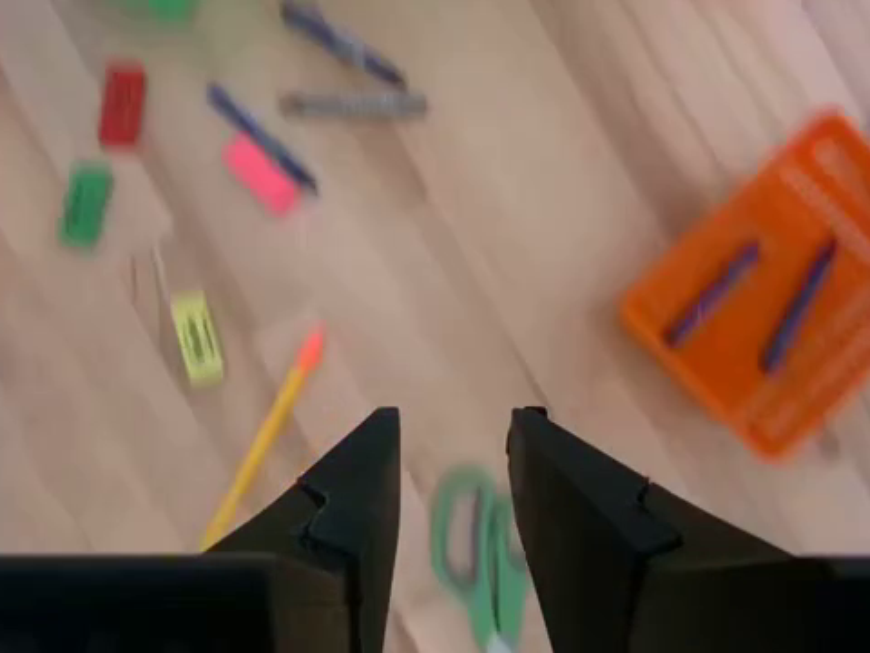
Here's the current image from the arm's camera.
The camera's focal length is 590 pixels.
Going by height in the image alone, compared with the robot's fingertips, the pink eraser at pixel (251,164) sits higher.
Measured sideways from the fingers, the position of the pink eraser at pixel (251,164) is 10.3cm to the left.
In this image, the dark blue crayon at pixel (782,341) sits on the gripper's right.
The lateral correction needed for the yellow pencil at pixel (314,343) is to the left.
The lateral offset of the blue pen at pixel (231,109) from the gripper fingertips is 11.5cm to the left.
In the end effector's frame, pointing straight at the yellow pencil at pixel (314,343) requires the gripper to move down.
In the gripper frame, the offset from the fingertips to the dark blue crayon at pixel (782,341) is 20.9cm to the right, 7.0cm down and 22.2cm forward.
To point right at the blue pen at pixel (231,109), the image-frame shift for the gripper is up.
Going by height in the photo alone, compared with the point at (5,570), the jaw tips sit higher.
